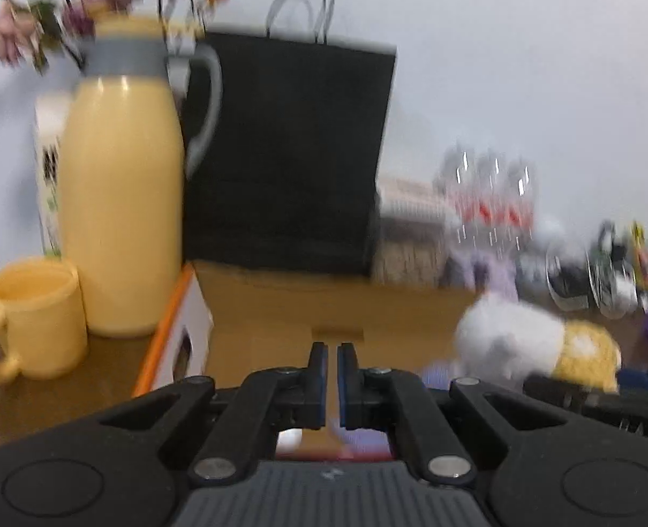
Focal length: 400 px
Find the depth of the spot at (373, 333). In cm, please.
44.5
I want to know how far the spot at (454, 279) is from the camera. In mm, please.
545
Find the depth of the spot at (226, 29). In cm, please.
41.9
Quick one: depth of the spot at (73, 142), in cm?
30.2
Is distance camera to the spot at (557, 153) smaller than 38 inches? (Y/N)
Y
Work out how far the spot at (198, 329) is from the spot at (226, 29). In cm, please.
35.3
